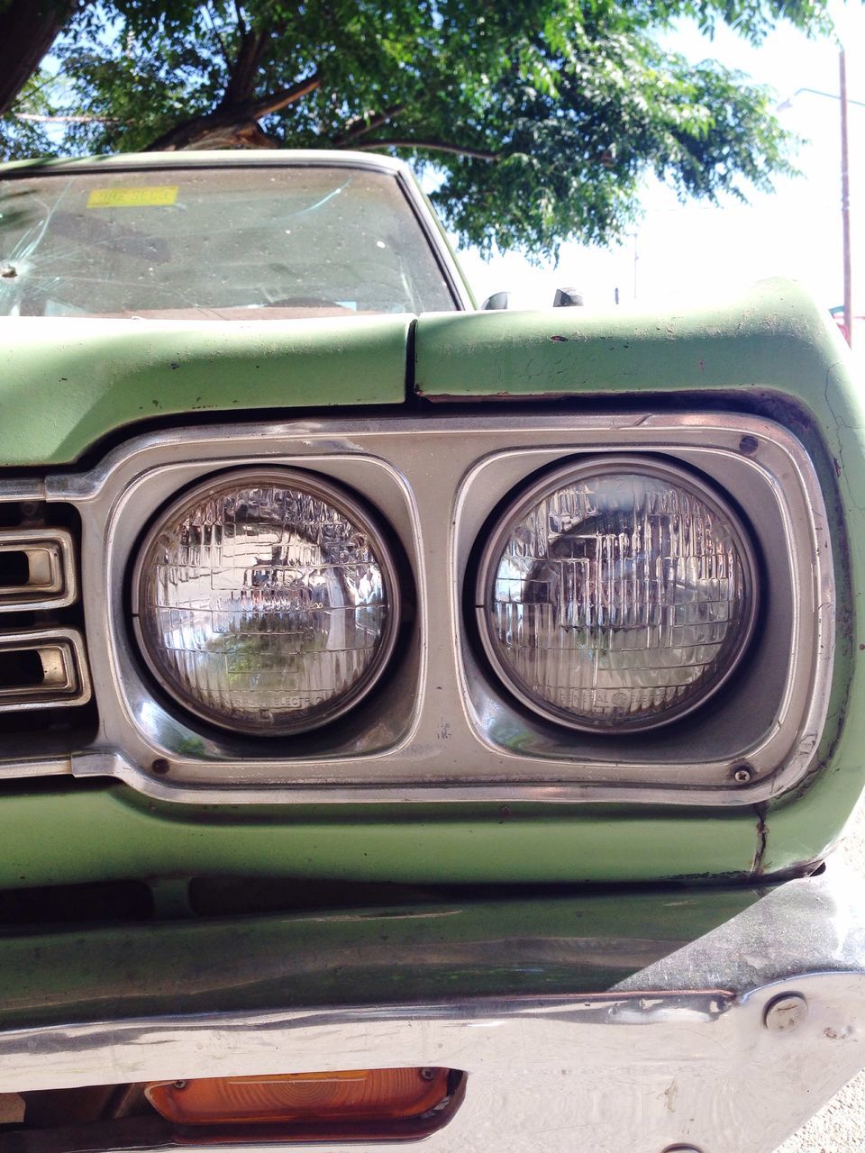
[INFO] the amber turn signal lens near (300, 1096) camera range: 70.0 cm
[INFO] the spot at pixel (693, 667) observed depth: 69.7 cm
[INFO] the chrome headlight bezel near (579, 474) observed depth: 68.3 cm
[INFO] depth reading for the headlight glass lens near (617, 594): 68.4 cm
